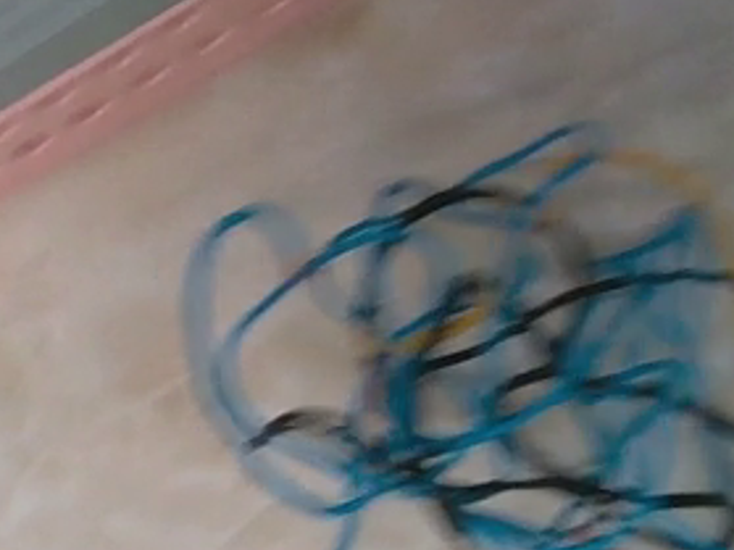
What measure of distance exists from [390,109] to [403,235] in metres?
0.03

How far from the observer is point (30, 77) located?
0.17 metres

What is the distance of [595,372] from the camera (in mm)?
213

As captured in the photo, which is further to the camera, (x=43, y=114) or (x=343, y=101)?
(x=343, y=101)

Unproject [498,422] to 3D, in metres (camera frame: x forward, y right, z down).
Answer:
(0.216, 0.027, 0.031)

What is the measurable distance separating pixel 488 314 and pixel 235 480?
0.07 m

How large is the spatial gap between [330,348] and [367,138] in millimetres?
46

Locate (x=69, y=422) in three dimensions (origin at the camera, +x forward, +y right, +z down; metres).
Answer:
(0.235, -0.070, 0.034)

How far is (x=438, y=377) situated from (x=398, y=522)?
0.03 meters

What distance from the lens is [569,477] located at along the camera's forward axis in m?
0.21

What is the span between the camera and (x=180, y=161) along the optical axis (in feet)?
0.77

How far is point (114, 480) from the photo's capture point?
0.760 ft

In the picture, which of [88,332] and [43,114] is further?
[88,332]

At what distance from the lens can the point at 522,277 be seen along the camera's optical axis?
218 millimetres

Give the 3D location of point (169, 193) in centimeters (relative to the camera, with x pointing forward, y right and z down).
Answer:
(23.5, -4.5, -1.8)

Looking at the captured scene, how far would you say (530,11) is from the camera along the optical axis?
8.79 inches

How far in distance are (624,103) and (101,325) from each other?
4.81 inches

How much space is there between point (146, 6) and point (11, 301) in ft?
0.34

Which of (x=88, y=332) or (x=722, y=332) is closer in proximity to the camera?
(x=722, y=332)

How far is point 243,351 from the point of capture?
9.00 inches

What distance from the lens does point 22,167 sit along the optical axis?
0.23 meters
